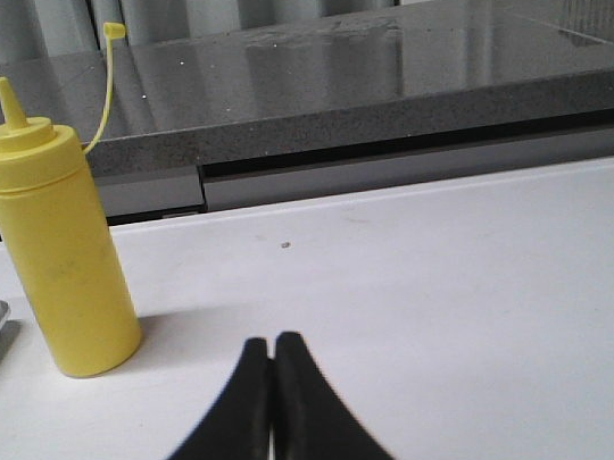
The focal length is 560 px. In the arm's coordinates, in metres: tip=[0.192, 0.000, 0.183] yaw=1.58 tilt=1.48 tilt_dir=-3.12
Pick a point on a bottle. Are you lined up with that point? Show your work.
Bottle: at (58, 256)
Going straight down, the gripper lands: below the picture
Offset right in the picture ≈ -0.143 m
Offset up in the picture ≈ 0.200 m
Picture right, in the arm's axes = (cos(yaw), sin(yaw)) = (cos(1.58), sin(1.58)) = (-0.009, 1.000)
Picture up, in the arm's axes = (-sin(yaw), cos(yaw)) = (-1.000, -0.009)
Move = offset right × picture right + offset up × picture up = -0.143 × (-0.009, 1.000) + 0.200 × (-1.000, -0.009) = (-0.199, -0.145) m
Target = tip + move = (0.192, 0.000) + (-0.199, -0.145) = (-0.007, -0.145) m
Length of the move = √((-0.199)² + (-0.145)²) = 0.246 m
Lined up (within 0.02 m)? 0.246 ≥ 0.02, so no
